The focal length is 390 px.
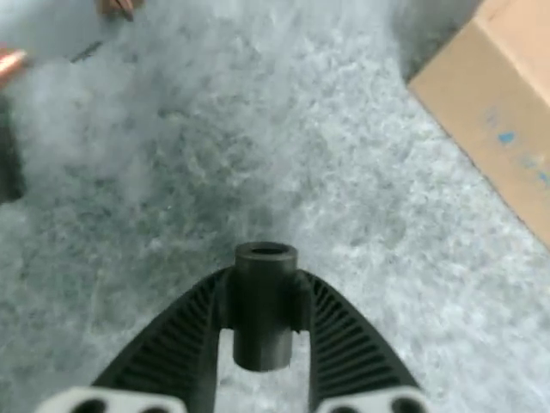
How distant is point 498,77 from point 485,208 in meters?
0.063

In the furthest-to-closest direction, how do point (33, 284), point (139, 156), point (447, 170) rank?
point (447, 170) > point (139, 156) > point (33, 284)

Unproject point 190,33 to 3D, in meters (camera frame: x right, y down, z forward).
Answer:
(-0.043, -0.078, 0.175)

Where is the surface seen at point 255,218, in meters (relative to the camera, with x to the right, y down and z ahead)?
(-0.012, 0.005, 0.159)

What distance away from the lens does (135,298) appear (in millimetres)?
142

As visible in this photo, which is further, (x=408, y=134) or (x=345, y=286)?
(x=408, y=134)

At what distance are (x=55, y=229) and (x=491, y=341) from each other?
0.600 ft

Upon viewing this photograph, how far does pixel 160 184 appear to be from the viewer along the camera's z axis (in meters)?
0.156

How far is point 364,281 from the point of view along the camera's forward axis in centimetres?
16.3

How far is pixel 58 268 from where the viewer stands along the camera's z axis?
0.140m

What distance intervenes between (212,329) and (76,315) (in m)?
0.068

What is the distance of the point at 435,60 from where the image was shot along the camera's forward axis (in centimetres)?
16.8

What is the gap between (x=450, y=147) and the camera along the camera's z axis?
0.189 meters

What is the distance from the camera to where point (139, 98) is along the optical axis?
164 millimetres

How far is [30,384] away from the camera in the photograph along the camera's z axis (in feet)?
0.420

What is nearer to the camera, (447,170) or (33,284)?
(33,284)

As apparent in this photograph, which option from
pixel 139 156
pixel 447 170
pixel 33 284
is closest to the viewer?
pixel 33 284

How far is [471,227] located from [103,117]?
0.168 meters

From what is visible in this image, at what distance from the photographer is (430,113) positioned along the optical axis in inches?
7.47

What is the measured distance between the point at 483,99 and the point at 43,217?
17.9 centimetres

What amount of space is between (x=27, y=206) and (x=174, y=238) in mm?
55

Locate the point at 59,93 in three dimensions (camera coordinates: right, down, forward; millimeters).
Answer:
(-92, -46, 158)

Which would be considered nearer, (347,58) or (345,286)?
(345,286)
